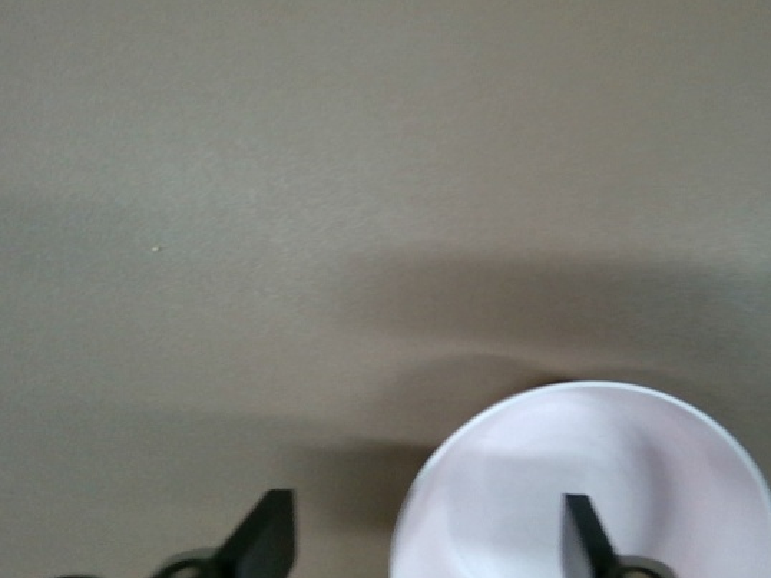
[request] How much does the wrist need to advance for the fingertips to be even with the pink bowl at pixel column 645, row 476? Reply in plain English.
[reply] I'd say 4.6 cm.
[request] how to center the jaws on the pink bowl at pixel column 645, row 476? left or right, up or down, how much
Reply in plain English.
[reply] Translate 7.9 cm to the right and 0.0 cm up.
